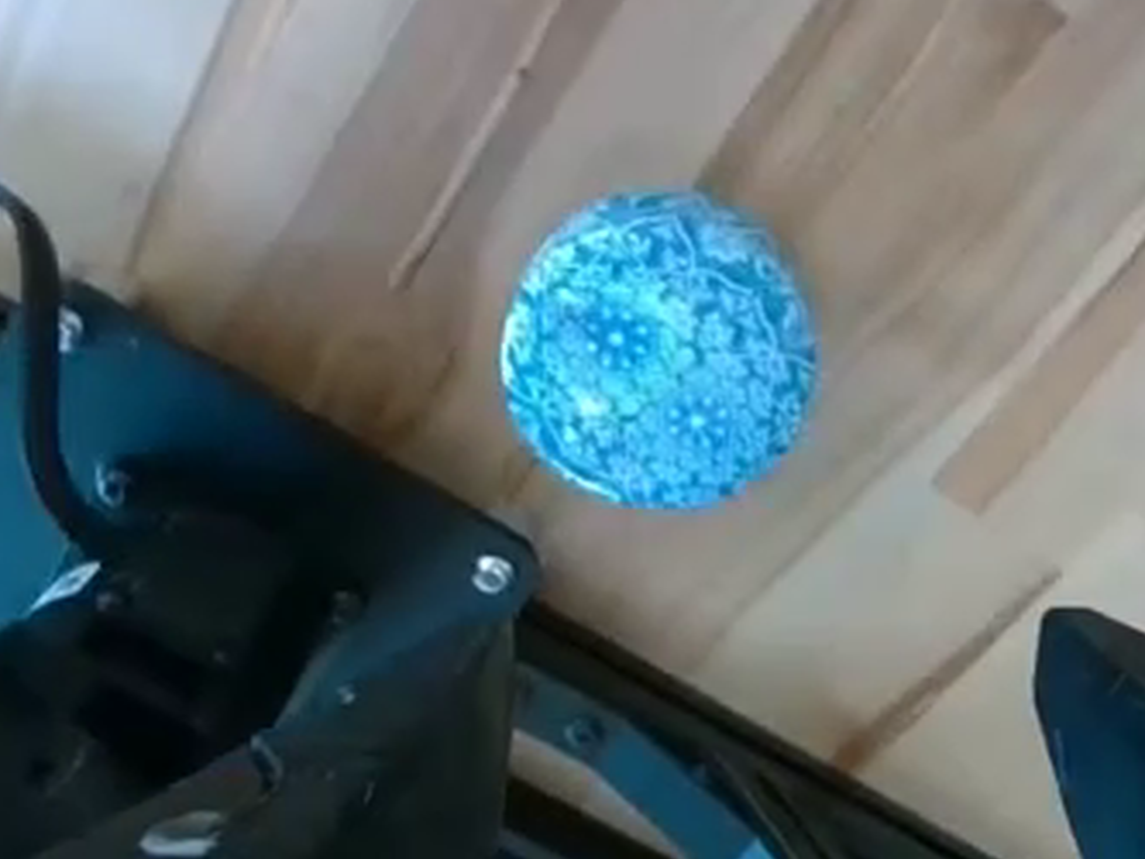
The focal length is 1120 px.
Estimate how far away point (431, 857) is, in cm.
8.2
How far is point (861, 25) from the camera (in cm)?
23.6
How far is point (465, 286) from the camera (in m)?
0.265
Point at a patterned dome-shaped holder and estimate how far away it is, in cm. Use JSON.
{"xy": [658, 335], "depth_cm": 21.8}
